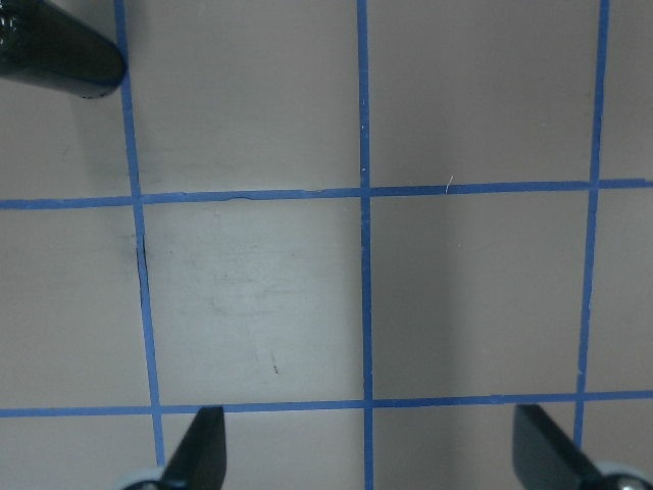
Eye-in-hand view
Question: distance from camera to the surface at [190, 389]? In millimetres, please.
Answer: ~532 mm

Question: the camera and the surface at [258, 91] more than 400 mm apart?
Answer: yep

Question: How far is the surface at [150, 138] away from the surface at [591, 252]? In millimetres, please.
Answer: ~483 mm

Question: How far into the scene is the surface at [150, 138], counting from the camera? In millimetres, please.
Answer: ~489 mm

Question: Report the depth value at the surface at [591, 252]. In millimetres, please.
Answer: ~509 mm

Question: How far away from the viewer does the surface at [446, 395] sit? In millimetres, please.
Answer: ~534 mm

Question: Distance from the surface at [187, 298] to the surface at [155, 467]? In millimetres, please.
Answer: ~207 mm

